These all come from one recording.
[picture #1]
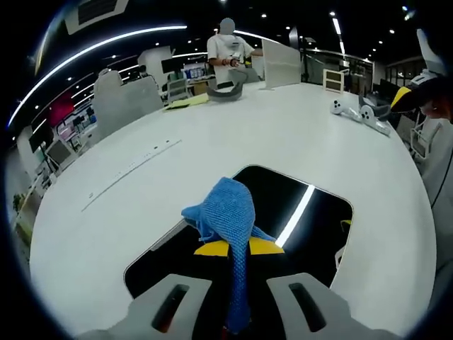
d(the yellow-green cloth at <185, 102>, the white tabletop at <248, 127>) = 569 mm
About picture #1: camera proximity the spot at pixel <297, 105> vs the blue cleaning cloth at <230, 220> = the blue cleaning cloth at <230, 220>
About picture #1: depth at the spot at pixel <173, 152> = 293 mm
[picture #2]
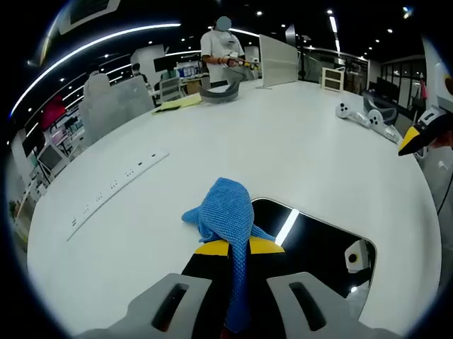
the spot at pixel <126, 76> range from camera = 3465 mm
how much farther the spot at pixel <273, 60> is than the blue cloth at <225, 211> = 645 mm
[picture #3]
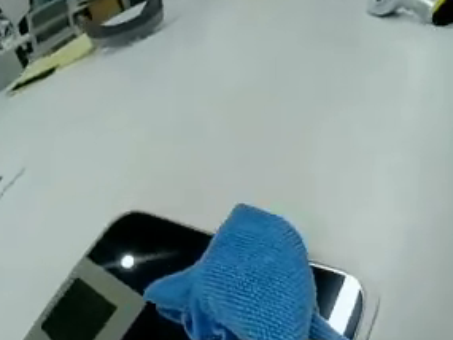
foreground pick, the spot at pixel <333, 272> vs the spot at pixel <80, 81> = the spot at pixel <333, 272>
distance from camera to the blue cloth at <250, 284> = 112 mm
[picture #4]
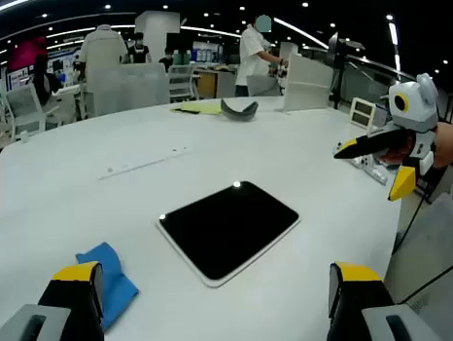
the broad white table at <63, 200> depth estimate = 346 mm
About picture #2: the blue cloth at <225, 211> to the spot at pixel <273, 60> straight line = 1046 mm
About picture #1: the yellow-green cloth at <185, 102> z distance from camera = 731 mm
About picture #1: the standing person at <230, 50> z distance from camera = 1093 mm
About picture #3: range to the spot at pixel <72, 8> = 2611 mm
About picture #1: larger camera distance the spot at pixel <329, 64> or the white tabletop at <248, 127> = the spot at pixel <329, 64>
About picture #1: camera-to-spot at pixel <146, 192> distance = 205 mm
